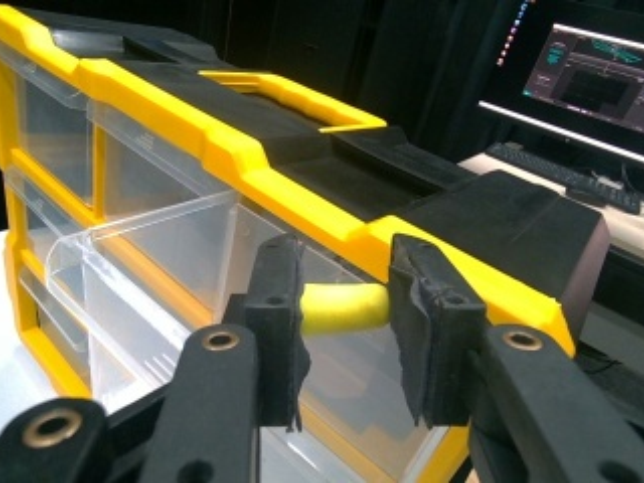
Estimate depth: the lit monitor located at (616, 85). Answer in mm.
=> 1280 millimetres
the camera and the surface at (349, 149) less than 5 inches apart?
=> no
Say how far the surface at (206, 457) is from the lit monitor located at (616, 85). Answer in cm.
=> 157.6 centimetres
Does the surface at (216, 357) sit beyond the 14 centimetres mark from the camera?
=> no
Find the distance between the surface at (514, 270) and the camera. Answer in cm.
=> 14.4 centimetres
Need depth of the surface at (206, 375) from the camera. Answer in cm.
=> 6.0 centimetres
